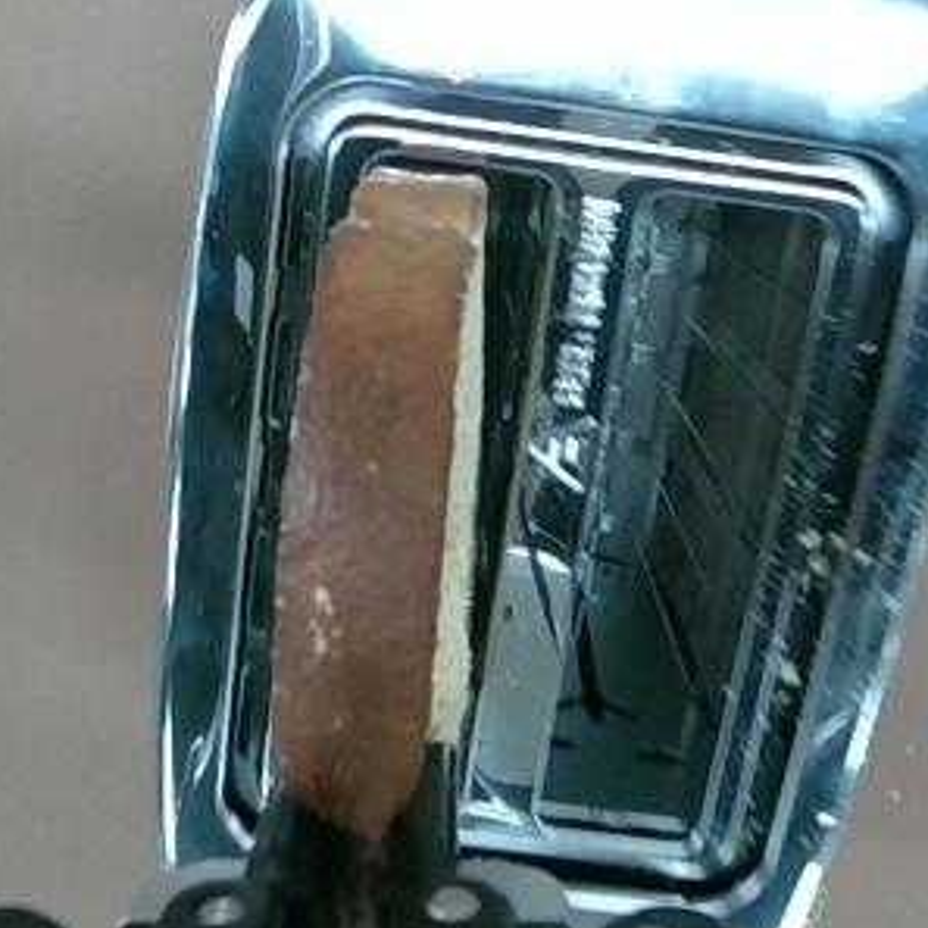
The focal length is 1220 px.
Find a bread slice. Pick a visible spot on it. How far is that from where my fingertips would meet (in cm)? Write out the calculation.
Where the fingertips would meet: at (365, 812), depth ≈ 16.4 cm
Bread slice: at (373, 660), depth ≈ 13.4 cm
Ahead = object depth − fingertip depth = 13.4 − 16.4 = -3.0 cm
Right of the fingertips ≈ 0.3 cm
Down from the fingertips ≈ -2.8 cm
Straight-line distance = √(ahead² + right² + down²) = √((-3.0)² + 0.3² + (-2.8)²) = 4.1 cm
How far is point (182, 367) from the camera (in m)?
0.24
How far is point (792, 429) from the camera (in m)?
0.24
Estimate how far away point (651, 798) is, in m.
0.26
